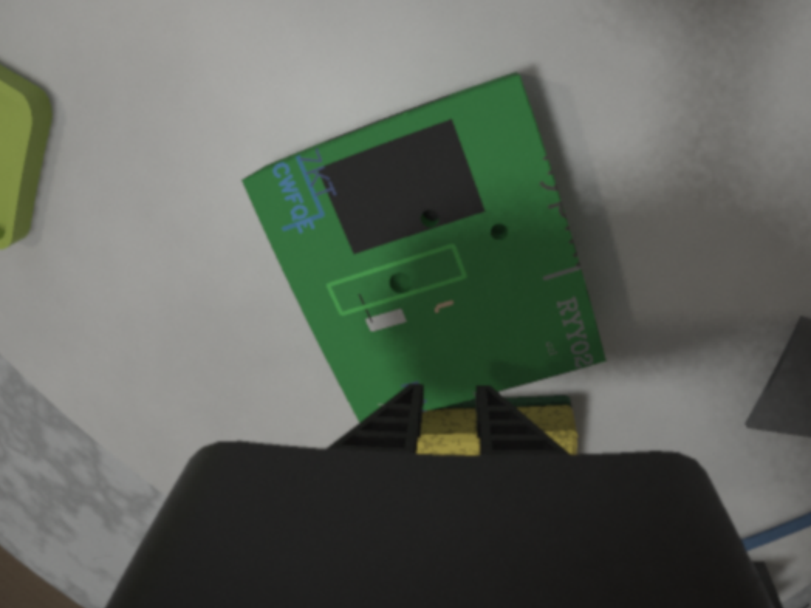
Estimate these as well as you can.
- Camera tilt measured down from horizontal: 63 degrees
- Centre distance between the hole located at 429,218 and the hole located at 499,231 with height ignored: 2 centimetres
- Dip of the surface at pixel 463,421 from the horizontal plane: 90 degrees
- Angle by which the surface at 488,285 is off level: 0 degrees
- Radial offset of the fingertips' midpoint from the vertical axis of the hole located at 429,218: 4 centimetres
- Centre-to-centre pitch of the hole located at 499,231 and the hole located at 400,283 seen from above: 3 centimetres
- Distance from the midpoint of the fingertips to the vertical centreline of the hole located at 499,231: 4 centimetres
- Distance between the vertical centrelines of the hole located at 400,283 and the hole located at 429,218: 2 centimetres
